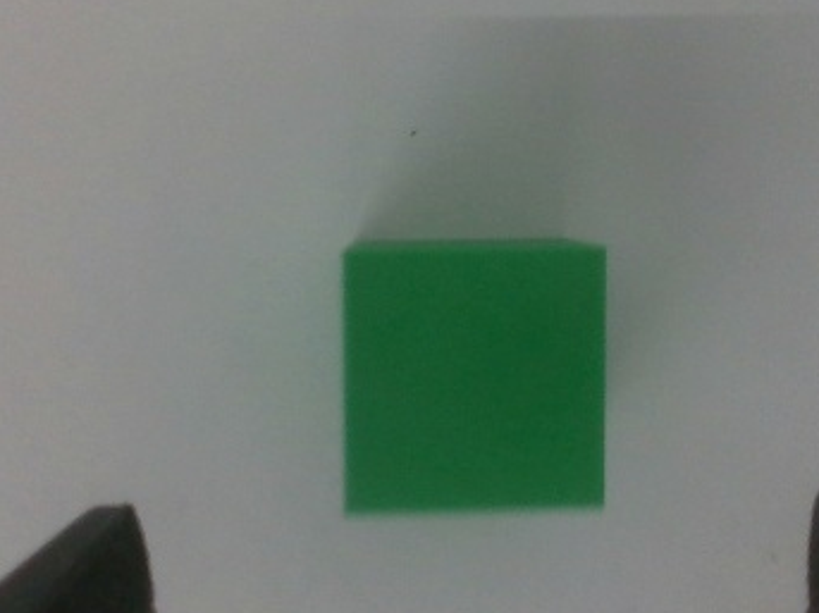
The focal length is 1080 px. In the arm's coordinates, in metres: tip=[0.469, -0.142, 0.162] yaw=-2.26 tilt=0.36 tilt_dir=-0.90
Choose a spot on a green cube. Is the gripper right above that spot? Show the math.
Green cube: pixel (473, 378)
Going straight down, the gripper lands at: (453, 455)
Offset right in the image ≈ 0.004 m
Offset up in the image ≈ 0.014 m
Image right, in the arm's axes = (cos(yaw), sin(yaw)) = (cos(-2.26), sin(-2.26)) = (-0.636, -0.772)
Image up, in the arm's axes = (-sin(yaw), cos(yaw)) = (0.772, -0.636)
Move = offset right × image right + offset up × image up = 0.004 × (-0.636, -0.772) + 0.014 × (0.772, -0.636) = (0.008, -0.012) m
Target = tip + move = (0.469, -0.142) + (0.008, -0.012) = (0.477, -0.154) m
Distance to move = √(0.008² + (-0.012)²) = 0.014 m
Lined up (within 0.02 m)? 0.014 < 0.02, so yes
